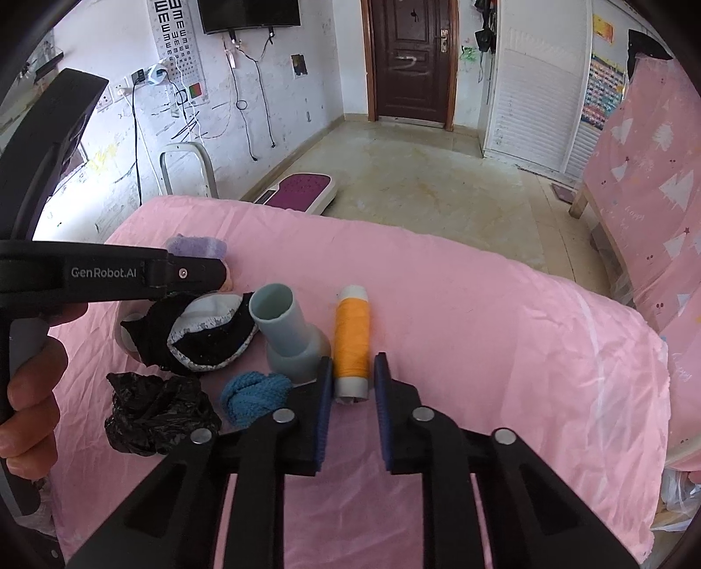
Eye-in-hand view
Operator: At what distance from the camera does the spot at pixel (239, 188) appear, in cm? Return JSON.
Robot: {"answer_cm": 142.1}
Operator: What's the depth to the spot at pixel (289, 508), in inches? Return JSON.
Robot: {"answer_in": 3.5}
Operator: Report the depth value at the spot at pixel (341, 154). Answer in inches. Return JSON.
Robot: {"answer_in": 75.8}
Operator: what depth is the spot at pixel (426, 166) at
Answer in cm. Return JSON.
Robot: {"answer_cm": 175.1}
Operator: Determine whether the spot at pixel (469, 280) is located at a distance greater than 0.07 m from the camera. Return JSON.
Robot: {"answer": true}
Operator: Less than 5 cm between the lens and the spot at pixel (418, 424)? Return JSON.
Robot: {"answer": false}
